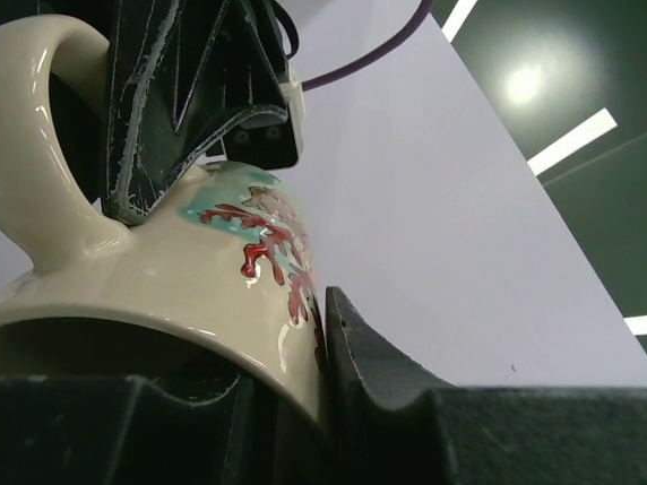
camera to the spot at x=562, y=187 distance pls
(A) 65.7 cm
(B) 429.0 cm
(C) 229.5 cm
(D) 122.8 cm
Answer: C
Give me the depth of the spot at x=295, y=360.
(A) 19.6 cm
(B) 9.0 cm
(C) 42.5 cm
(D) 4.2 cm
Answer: B
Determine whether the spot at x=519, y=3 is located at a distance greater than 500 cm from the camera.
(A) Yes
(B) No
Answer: B
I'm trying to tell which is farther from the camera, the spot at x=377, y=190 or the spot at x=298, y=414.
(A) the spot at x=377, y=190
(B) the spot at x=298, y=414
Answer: A
